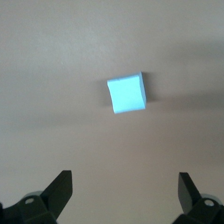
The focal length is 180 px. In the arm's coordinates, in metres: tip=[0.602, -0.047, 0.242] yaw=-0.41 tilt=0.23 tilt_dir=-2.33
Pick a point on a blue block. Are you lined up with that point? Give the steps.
Blue block: pixel (126, 93)
Going straight down, the gripper lands at: (140, 109)
Offset right in the picture ≈ -0.020 m
Offset up in the picture ≈ 0.049 m
Picture right, in the arm's axes = (cos(yaw), sin(yaw)) = (cos(-0.41), sin(-0.41)) = (0.917, -0.399)
Picture up, in the arm's axes = (-sin(yaw), cos(yaw)) = (0.399, 0.917)
Move = offset right × picture right + offset up × picture up = -0.020 × (0.917, -0.399) + 0.049 × (0.399, 0.917) = (0.001, 0.053) m
New position = tip + move = (0.602, -0.047) + (0.001, 0.053) = (0.603, 0.006) m
Distance to move = √(0.001² + 0.053²) = 0.053 m
Lined up (within 0.02 m)? 0.053 ≥ 0.02, so no
